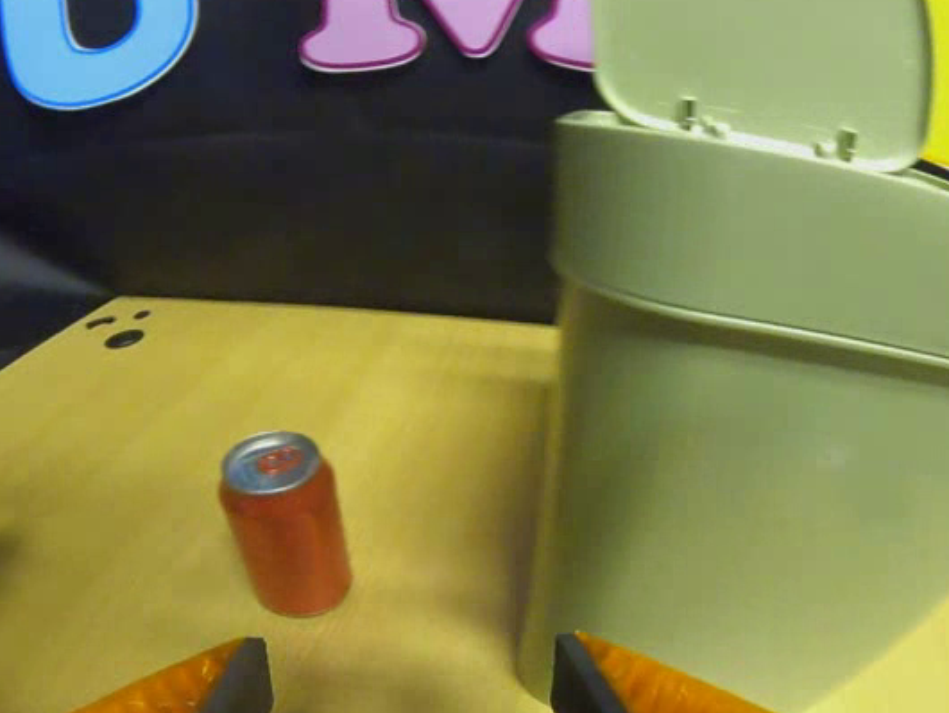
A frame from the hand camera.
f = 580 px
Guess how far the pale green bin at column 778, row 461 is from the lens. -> Its depth is about 12.9 centimetres.
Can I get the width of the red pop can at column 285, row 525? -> Roughly 6.0 centimetres.
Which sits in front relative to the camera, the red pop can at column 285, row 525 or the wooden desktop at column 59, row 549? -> The red pop can is nearer the lens.
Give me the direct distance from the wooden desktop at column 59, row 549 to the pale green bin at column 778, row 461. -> ~45.5 centimetres
